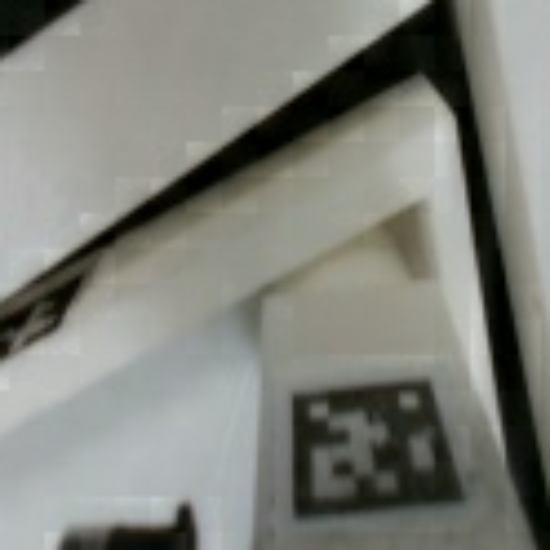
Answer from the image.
Q1. Under 280 millimeters from the camera, point column 299, row 250? (yes/no)
A1. yes

Q2. the depth at point column 410, row 223? In millimeters, please.
A2. That's 121 millimeters.

Q3. Length of the straight line joining point column 139, row 317 and point column 90, row 121? In millimeters, please.
A3. About 19 millimeters.

